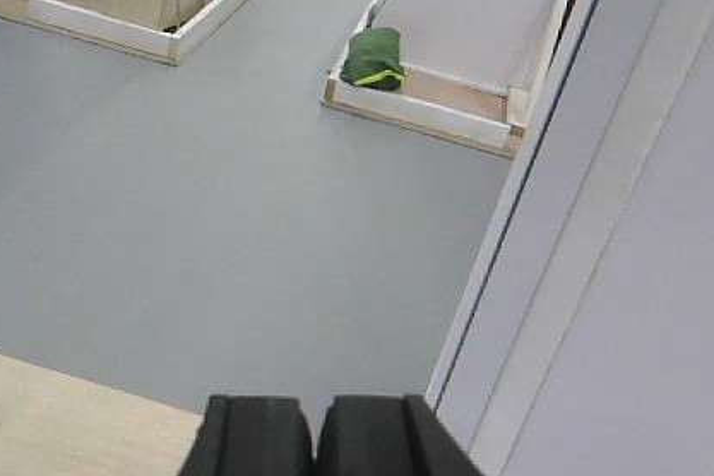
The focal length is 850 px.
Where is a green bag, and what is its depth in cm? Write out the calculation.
Location: (372, 65)
Opposite edges: (346, 59), (399, 59)
Size in pixels = 399 − 346 = 53 px
Real size ≈ 17.8 cm
Depth = focal length × real size ÷ size in pixels = 850 × 17.8 ÷ 53 = 285.5 cm
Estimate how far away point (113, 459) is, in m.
1.328
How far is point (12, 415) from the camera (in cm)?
136.3
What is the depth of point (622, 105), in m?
0.489
